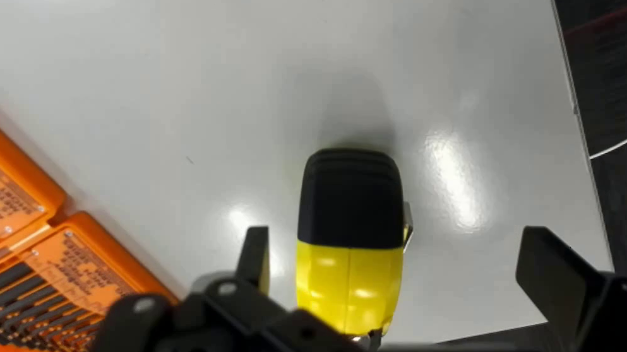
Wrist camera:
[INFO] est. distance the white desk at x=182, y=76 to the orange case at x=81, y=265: 15 cm
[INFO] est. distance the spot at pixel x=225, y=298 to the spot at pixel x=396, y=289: 10 cm
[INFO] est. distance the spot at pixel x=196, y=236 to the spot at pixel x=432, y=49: 17 cm
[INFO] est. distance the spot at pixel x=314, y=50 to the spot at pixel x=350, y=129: 4 cm
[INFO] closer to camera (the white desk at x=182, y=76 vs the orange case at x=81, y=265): the white desk
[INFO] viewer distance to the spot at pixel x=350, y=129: 23 cm
